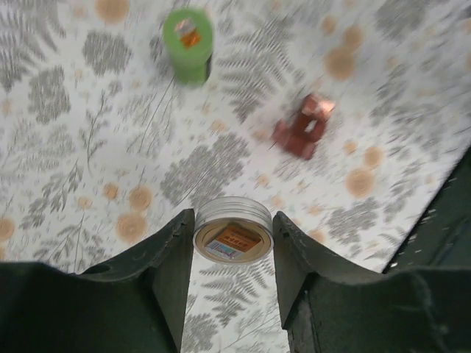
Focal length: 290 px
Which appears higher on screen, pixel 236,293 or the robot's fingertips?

the robot's fingertips

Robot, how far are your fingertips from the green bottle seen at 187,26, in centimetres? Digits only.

21.5

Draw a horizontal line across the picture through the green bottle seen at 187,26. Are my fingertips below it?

yes

